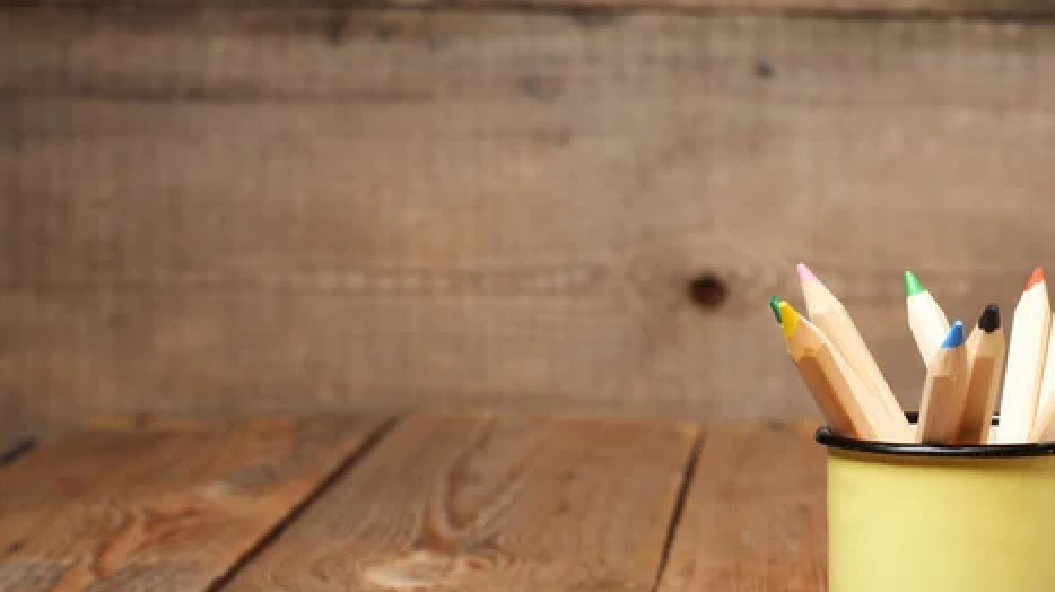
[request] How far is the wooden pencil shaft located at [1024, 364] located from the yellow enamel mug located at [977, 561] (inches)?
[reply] About 2.5 in.
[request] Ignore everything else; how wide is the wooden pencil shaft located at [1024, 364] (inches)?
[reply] The wooden pencil shaft located at [1024, 364]: about 0.4 in.
